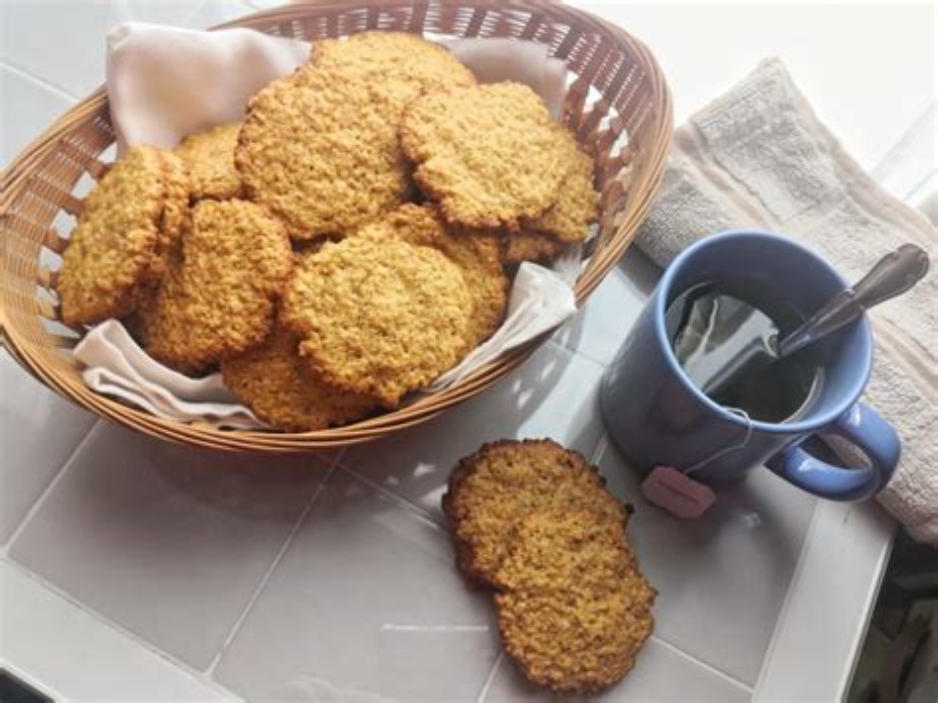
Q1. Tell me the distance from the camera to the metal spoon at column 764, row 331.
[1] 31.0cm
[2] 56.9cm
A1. [2] 56.9cm

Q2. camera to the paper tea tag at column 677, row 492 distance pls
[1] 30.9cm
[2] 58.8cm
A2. [2] 58.8cm

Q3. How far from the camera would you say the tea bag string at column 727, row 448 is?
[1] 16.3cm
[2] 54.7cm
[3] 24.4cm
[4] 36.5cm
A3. [2] 54.7cm

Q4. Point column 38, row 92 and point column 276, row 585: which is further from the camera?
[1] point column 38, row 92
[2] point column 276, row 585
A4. [1] point column 38, row 92

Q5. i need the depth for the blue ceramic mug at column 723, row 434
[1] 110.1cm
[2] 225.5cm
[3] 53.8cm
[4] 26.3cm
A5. [3] 53.8cm

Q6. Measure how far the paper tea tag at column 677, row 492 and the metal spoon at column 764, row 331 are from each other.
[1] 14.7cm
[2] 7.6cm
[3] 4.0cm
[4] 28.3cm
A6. [2] 7.6cm

